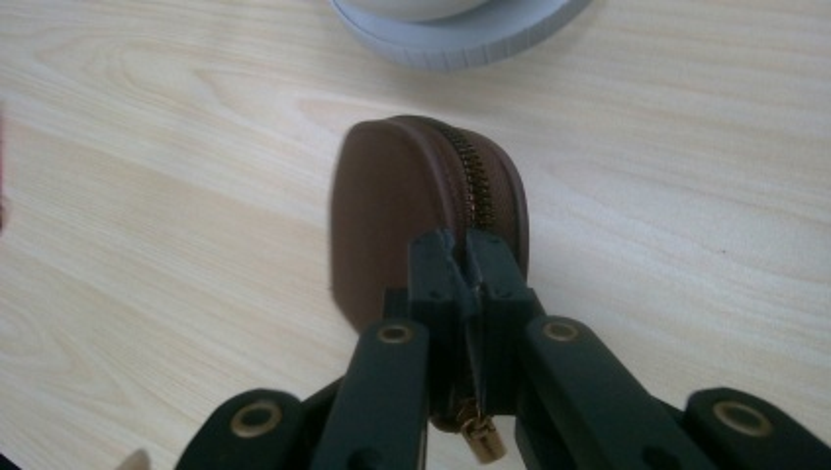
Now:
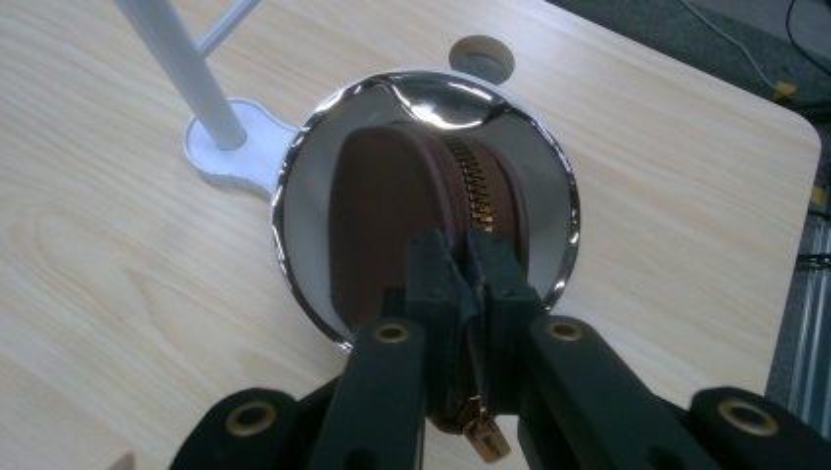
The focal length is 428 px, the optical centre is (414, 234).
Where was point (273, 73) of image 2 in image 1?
out of view
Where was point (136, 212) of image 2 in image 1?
[187, 25]
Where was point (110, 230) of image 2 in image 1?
[172, 45]
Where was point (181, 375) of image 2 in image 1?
[251, 137]
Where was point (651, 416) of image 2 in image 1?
on the gripper
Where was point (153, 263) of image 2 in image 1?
[210, 59]
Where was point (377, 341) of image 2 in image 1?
on the gripper
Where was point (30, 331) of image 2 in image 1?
[135, 138]
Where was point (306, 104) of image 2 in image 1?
out of view
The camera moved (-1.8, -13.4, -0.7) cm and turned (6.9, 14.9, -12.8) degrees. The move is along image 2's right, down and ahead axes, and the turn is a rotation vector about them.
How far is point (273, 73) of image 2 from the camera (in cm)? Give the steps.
Match in image 1: out of view, so can't triangulate
Depth by eye ≈ 30.8 cm
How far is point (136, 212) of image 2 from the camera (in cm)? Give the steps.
Match in image 1: (187, 25)
Lens distortion: small
With the camera's turn undone = (187, 25) rotated by (-6.9, -14.9, 12.8) degrees = (97, -7)
Parallax in y = -7 − 212 = -219 px
Pixels from centre = -7 − 234 = -241 px
Depth = (focal length × move down − pixels from centre × move ahead) / parallax = (428 × (-13.4) − (-241) × (-0.7)) / (-219) = (-5735.2 − 168.7) / (-219) = -5903.9 / (-219) = 27.0 cm
